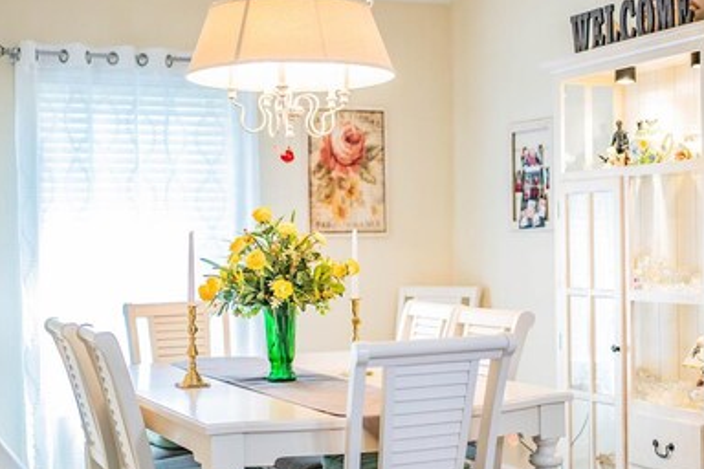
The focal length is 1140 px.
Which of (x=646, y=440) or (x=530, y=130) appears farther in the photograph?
(x=530, y=130)

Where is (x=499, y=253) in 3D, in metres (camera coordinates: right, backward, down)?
(0.74, -5.71, 0.10)

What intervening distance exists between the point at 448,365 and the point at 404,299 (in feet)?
10.6

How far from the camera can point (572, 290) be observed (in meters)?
4.61

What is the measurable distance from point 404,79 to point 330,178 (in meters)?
0.68

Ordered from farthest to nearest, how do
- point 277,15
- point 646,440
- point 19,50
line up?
point 19,50 > point 646,440 > point 277,15

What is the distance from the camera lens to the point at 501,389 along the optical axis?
2930mm

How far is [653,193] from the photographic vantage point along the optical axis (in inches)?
165

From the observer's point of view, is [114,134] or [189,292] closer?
[189,292]

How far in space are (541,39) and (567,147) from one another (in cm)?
85

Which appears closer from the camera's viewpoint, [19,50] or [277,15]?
[277,15]

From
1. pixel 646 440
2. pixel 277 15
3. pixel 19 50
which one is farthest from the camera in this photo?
pixel 19 50

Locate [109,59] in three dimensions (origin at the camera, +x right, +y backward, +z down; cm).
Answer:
(-112, -532, -81)

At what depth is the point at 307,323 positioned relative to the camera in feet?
19.0

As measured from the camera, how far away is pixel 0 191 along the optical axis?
518 cm

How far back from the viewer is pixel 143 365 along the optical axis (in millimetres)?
4217

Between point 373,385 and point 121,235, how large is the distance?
2.22 metres

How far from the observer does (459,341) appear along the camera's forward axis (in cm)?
275

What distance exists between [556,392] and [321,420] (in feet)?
2.69

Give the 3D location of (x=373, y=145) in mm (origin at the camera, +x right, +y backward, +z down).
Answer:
(111, -5960, -465)

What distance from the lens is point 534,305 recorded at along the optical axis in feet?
17.9

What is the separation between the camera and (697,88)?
4028 millimetres

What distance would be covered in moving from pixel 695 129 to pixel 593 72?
57cm
